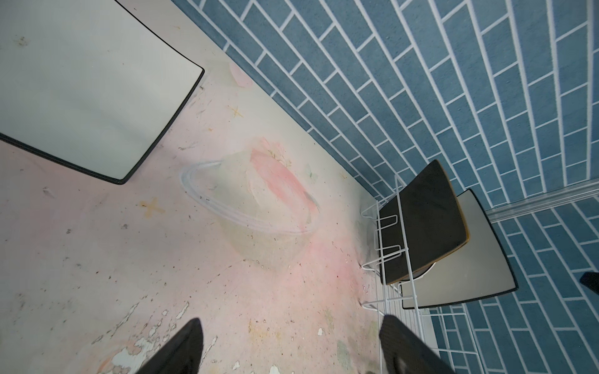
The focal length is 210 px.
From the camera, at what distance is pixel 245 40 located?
0.413 meters

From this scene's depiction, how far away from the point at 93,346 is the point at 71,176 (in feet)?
0.452

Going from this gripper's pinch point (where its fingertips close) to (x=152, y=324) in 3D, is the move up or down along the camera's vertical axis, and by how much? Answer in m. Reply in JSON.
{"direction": "down", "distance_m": 0.052}

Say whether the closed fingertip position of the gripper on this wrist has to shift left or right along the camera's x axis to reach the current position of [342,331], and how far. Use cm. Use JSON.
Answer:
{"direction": "right", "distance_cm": 9.0}

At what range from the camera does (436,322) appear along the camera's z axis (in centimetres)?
69.8

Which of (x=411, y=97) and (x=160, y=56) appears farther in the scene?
(x=411, y=97)

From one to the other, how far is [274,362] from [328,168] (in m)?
0.394

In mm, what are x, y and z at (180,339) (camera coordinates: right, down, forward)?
(-39, 45, 75)

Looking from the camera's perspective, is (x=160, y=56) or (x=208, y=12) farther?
(x=208, y=12)

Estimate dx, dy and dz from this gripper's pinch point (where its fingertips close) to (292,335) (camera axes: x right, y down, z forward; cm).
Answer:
(0.2, 12.0, 19.9)

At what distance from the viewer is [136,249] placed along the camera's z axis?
0.670 feet

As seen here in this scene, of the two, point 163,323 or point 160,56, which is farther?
point 160,56

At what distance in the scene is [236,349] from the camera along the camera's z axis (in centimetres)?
23.7

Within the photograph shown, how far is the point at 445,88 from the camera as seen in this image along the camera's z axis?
1.433 feet

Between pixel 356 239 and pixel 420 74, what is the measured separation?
35.1 cm

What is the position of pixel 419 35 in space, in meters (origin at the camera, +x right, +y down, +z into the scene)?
(0.229, -0.283, 0.376)

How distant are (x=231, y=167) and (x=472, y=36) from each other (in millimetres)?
467

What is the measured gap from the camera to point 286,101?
0.500m

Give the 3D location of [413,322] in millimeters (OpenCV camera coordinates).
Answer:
(331, 298, 566)

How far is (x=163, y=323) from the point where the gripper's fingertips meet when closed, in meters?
0.168

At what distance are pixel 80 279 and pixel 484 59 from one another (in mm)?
653

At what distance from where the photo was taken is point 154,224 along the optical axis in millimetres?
223

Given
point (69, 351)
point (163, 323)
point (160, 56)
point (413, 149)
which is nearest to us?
point (69, 351)

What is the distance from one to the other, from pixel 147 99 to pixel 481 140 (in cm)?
70.1

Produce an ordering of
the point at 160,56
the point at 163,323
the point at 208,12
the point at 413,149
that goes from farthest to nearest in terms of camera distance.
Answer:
the point at 413,149
the point at 208,12
the point at 160,56
the point at 163,323

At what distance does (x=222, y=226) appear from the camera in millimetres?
276

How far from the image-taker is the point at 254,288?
0.911ft
